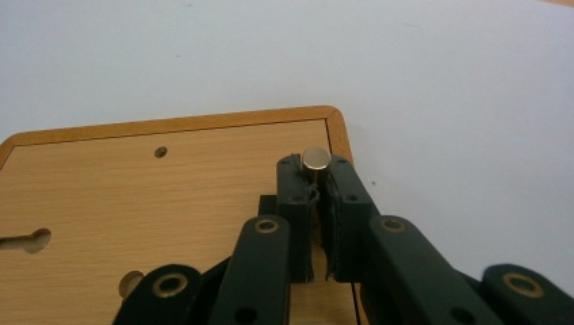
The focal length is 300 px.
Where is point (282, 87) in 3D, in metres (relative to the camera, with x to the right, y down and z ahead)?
(-0.003, -0.049, 0.192)

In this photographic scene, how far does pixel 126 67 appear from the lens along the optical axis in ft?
0.68

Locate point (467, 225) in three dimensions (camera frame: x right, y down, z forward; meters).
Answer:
(0.087, 0.030, 0.140)

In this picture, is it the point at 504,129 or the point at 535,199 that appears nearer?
the point at 535,199

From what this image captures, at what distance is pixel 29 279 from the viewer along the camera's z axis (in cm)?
9.1

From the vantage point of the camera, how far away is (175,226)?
0.316 ft

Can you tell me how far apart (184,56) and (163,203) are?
0.15 metres

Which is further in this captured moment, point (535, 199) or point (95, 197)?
point (535, 199)

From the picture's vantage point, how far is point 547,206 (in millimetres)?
143

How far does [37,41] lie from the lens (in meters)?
0.23

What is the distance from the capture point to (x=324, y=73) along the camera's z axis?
19.8 cm

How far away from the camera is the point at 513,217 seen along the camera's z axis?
0.14 m

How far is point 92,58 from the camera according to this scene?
216 millimetres

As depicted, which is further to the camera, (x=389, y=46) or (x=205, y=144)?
(x=389, y=46)

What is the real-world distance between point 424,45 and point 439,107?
0.06 m

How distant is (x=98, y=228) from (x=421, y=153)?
0.15 meters

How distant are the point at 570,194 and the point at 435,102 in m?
0.08

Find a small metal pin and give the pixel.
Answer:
[316,159]
